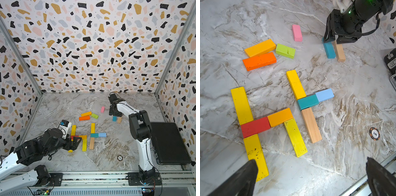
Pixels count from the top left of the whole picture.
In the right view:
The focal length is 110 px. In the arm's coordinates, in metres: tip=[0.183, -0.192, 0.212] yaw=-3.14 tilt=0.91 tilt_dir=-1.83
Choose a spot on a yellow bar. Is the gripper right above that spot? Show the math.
Yellow bar: at (295, 84)
Where the gripper would land: (286, 156)
Offset right in the picture ≈ 0.011 m
Offset up in the picture ≈ 0.183 m
Picture right, in the arm's axes = (cos(yaw), sin(yaw)) = (cos(-3.14), sin(-3.14)) = (-1.000, -0.002)
Picture up, in the arm's axes = (-sin(yaw), cos(yaw)) = (0.002, -1.000)
Move = offset right · picture right + offset up · picture up = 0.011 · (-1.000, -0.002) + 0.183 · (0.002, -1.000) = (-0.011, -0.183) m
Goal = tip + move = (0.183, -0.192) + (-0.011, -0.183) = (0.172, -0.375) m
Length of the move = √((-0.011)² + (-0.183)²) = 0.183 m
Lined up (within 0.02 m)? 0.183 ≥ 0.02, so no
